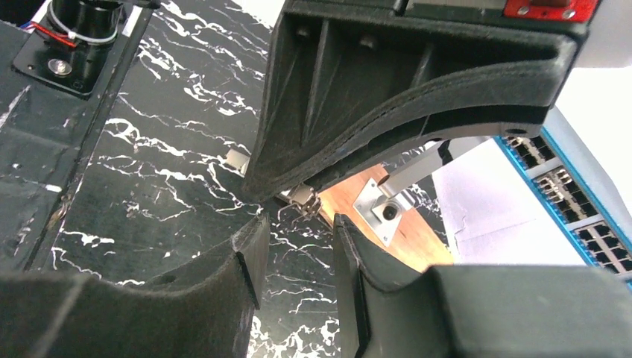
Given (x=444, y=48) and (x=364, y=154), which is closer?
(x=444, y=48)

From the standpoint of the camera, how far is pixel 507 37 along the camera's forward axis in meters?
0.087

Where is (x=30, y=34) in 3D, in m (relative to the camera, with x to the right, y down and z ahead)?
(-0.312, -0.161, 0.349)

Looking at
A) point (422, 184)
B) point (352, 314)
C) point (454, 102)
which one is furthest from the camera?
point (422, 184)

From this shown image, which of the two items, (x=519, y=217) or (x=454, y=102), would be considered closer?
(x=454, y=102)

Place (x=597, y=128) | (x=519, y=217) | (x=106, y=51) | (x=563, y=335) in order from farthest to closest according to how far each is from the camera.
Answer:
(x=519, y=217) > (x=597, y=128) > (x=106, y=51) > (x=563, y=335)

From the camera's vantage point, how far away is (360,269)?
0.081 m

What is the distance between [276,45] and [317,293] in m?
0.381

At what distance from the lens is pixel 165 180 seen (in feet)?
1.237

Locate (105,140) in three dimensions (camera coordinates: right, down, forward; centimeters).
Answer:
(-23.3, -4.6, 35.3)

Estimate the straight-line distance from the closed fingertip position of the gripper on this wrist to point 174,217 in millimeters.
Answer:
266

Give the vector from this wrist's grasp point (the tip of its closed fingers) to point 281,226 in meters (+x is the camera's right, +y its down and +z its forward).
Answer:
(-0.042, 0.044, 0.308)

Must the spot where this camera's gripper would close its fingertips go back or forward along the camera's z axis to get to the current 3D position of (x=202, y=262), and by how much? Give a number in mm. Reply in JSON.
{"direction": "back", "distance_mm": 61}

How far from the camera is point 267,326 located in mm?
378

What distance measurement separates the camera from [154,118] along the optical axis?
1.323 ft

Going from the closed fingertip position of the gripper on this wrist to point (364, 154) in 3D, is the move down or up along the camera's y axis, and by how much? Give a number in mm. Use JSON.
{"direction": "up", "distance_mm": 30}

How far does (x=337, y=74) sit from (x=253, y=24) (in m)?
0.583

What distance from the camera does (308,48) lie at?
134mm

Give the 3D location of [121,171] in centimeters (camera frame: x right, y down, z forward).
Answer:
(-21.3, -1.1, 35.1)

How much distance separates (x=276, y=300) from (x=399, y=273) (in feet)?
1.164

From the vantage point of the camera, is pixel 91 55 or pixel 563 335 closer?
pixel 563 335

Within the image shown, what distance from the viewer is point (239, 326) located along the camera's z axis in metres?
0.091

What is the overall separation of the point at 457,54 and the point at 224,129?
0.409m

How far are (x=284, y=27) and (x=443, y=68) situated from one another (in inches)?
2.47

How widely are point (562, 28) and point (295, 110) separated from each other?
0.090 meters

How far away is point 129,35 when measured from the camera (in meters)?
0.433

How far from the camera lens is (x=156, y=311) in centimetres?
4.7
